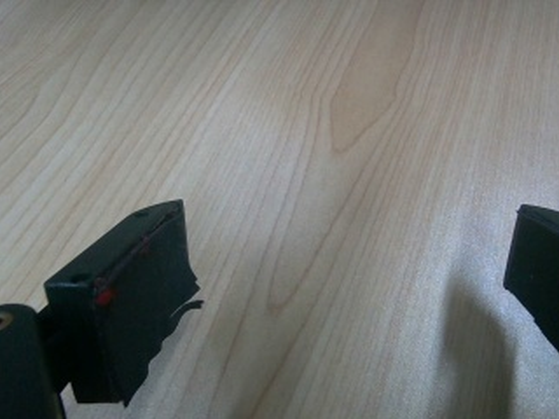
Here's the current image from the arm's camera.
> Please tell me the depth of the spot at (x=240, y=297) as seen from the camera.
About 0.113 m
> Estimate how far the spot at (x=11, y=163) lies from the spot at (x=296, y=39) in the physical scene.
About 0.123 m
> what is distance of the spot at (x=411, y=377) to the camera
About 0.096 m
